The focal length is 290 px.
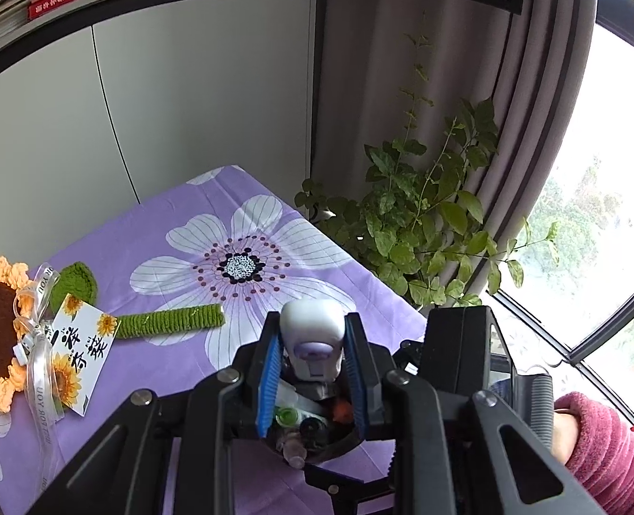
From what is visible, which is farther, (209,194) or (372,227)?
(372,227)

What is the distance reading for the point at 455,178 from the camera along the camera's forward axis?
0.550 meters

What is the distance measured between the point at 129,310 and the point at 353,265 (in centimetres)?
26.3

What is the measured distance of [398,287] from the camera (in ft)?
1.929

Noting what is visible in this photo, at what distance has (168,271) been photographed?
312mm

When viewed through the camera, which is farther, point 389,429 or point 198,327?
point 198,327

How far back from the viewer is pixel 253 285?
0.309 meters

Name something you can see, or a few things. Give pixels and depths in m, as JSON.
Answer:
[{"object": "card", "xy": [82, 356], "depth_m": 0.201}]

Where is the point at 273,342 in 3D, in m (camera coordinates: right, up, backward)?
(-0.016, -0.031, -0.103)

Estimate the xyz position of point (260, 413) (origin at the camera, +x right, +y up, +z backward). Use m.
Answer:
(-0.016, -0.044, -0.073)

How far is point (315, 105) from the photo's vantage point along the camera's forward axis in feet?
2.623

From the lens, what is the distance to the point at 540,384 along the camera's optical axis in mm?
124

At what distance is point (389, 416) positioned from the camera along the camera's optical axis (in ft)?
0.230

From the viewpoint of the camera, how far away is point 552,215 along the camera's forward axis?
0.717 metres

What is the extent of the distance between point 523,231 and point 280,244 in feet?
1.851

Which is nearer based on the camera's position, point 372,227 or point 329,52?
point 372,227

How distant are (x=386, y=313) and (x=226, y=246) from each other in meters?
0.203

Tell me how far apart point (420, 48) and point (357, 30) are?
0.646ft
